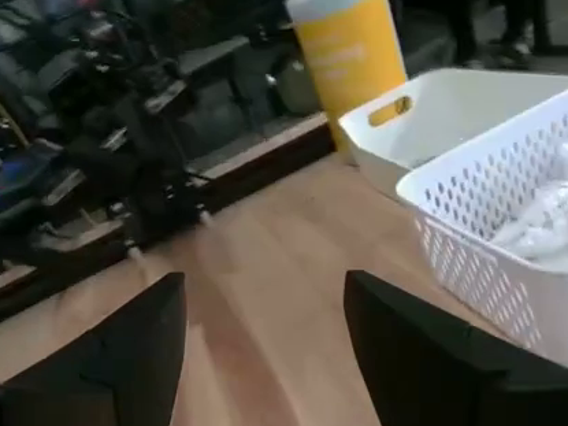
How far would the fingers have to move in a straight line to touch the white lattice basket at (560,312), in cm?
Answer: 18
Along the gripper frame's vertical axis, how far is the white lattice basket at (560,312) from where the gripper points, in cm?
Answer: 7 down
